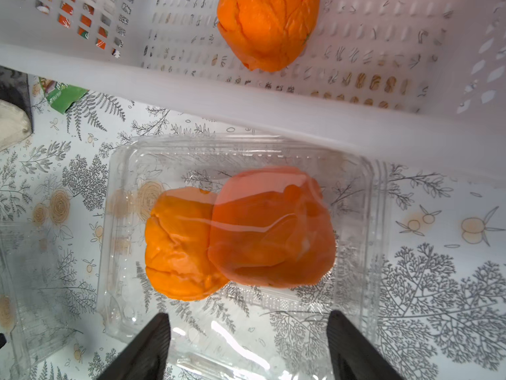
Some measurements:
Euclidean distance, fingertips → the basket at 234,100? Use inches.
3.4 inches.
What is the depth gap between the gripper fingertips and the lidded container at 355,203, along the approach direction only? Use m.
0.080 metres.
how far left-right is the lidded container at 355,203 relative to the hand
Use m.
0.079 metres right.
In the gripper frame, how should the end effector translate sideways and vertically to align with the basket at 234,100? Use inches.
0.2 inches left; 3.2 inches up.
